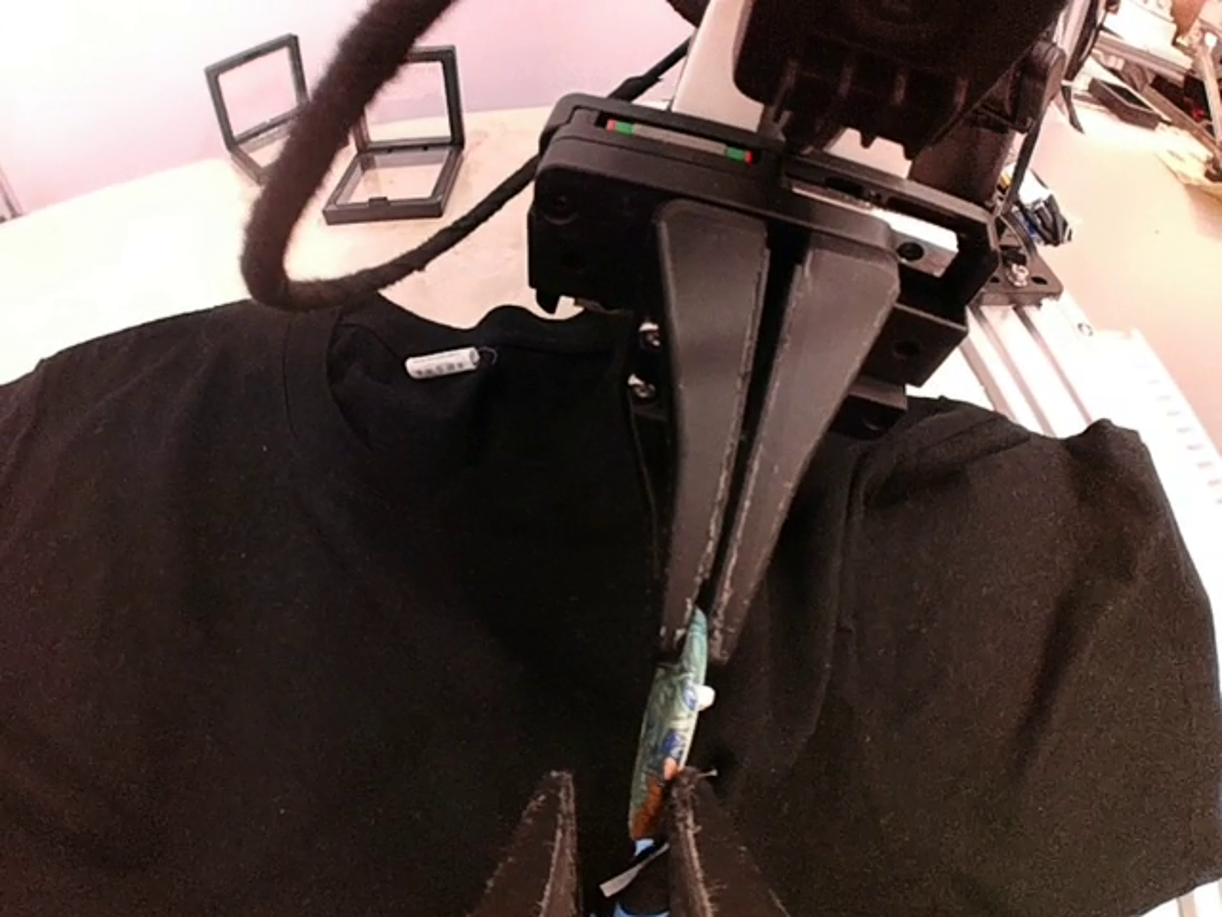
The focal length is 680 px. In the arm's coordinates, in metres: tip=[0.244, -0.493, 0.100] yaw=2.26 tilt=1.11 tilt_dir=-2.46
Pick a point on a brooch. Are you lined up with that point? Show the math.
Brooch: at (673, 717)
Where the gripper would land if lowered straight down: (620, 842)
Error right in the picture ≈ 0.008 m
Error up in the picture ≈ 0.011 m
Picture right, in the arm's axes = (cos(yaw), sin(yaw)) = (cos(2.26), sin(2.26)) = (-0.636, 0.772)
Picture up, in the arm's axes = (-sin(yaw), cos(yaw)) = (-0.772, -0.636)
Move = error right × picture right + error up × picture up = 0.008 × (-0.636, 0.772) + 0.011 × (-0.772, -0.636) = (-0.014, -0.001) m
Goal = tip + move = (0.244, -0.493) + (-0.014, -0.001) = (0.230, -0.494) m
Length of the move = √((-0.014)² + (-0.001)²) = 0.014 m
Lined up (within 0.02 m)? 0.014 < 0.02, so yes
